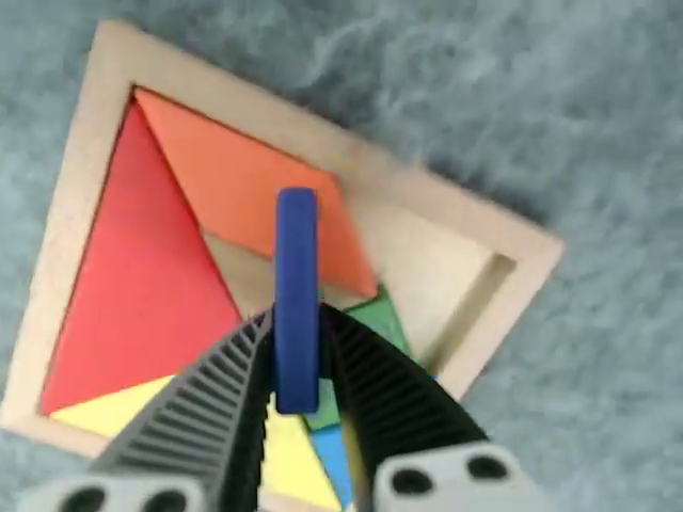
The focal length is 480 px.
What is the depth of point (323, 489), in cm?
14.7
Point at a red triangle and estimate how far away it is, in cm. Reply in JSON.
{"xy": [153, 304], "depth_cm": 12.0}
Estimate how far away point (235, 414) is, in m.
0.088
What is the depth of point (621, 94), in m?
0.106
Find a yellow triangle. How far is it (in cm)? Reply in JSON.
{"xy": [292, 469], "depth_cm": 14.4}
